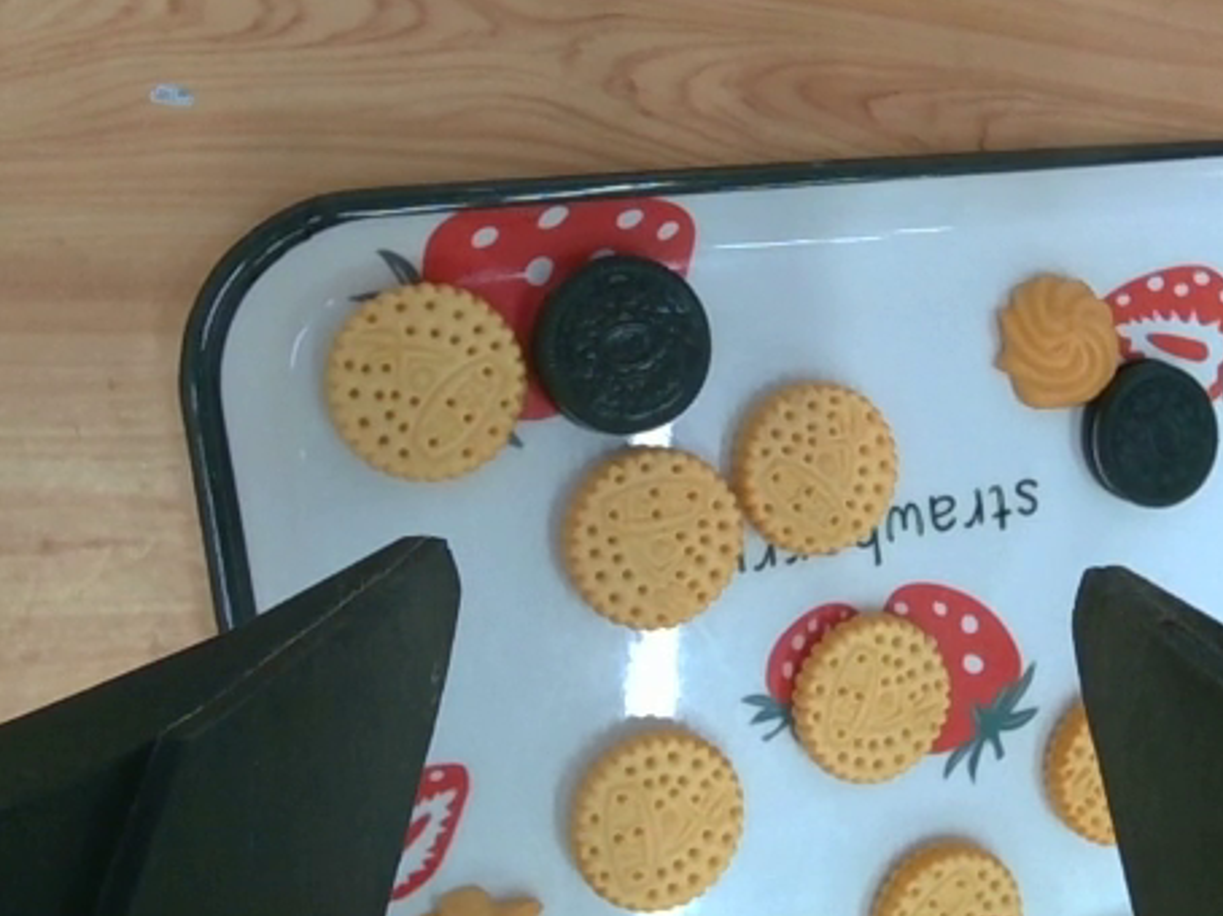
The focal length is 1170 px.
> Hit the tray at x=857, y=262 sideways toward the nearest side edge of the frame. Which way is that, left or right?
Right
> Counting pixel columns from the left edge, does the tray at x=857, y=262 come before the middle column?
No
> If I add a logo on one half, which half keeps it off the golden cookie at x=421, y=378, right or left?
Right
> Is the claim 'the golden cookie is not on the right side of the photo' correct?
Yes
